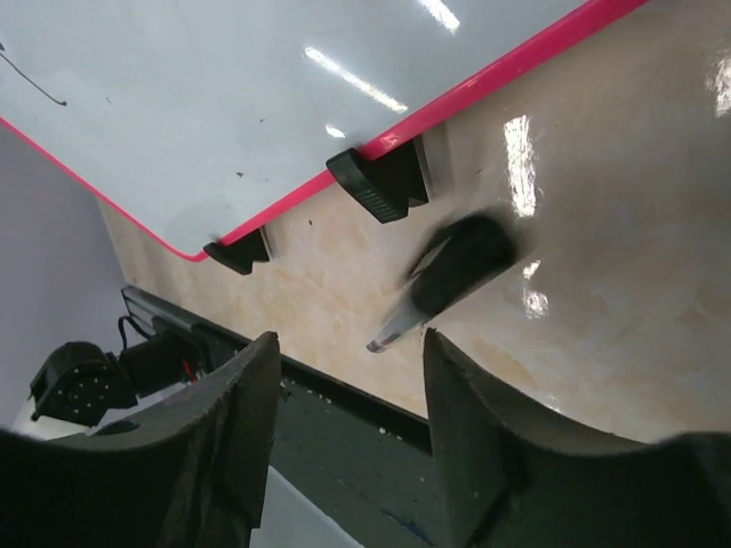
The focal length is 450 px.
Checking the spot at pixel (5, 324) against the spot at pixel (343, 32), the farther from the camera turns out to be the spot at pixel (5, 324).
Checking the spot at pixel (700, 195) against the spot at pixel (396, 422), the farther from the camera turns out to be the spot at pixel (396, 422).
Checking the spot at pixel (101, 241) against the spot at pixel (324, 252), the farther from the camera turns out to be the spot at pixel (101, 241).
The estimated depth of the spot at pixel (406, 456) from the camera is 23.0 cm.
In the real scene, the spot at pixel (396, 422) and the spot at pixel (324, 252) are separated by 9.8 cm, point to point.
